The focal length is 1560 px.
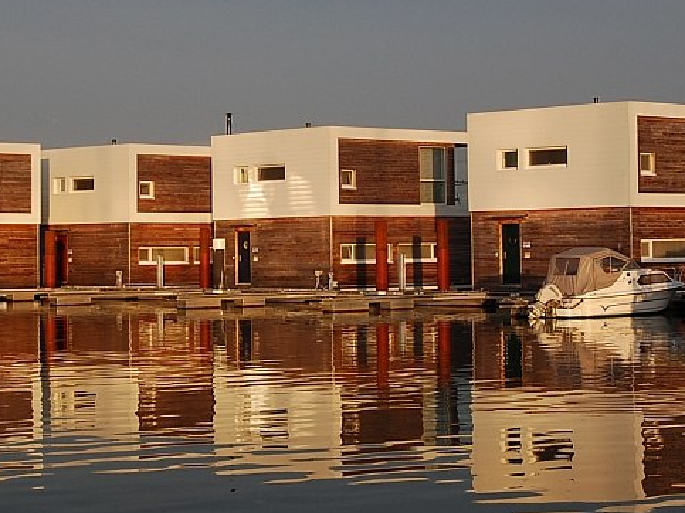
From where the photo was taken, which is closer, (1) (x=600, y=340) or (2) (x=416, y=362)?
(2) (x=416, y=362)

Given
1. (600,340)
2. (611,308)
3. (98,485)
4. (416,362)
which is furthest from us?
(611,308)

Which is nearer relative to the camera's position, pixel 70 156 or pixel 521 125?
pixel 521 125

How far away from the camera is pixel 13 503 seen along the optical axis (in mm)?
14117

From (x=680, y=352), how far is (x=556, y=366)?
12.9 ft

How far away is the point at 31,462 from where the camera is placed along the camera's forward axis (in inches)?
652

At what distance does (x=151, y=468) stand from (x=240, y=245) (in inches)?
1595

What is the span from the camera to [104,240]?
61.3 metres

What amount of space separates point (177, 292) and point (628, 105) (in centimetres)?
1676

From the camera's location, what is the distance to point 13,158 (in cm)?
5806

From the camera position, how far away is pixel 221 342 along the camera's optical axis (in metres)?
35.2

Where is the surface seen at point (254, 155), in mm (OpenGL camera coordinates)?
(-3118, 3596, -55200)

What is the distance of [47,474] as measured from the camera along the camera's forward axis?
15812mm

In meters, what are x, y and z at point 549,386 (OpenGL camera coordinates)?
(3.24, -2.03, -24.44)

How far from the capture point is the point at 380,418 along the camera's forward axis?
799 inches

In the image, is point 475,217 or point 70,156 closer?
point 475,217

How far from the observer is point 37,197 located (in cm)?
5856

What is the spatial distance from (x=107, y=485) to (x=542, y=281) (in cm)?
3379

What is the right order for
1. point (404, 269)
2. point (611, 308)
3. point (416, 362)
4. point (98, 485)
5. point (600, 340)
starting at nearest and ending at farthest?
point (98, 485) → point (416, 362) → point (600, 340) → point (611, 308) → point (404, 269)

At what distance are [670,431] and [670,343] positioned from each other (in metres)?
15.2

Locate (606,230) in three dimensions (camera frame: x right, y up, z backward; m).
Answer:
(7.87, 0.78, -46.57)

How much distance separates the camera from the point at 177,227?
2421 inches

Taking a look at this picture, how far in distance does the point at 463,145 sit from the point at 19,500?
43181 millimetres
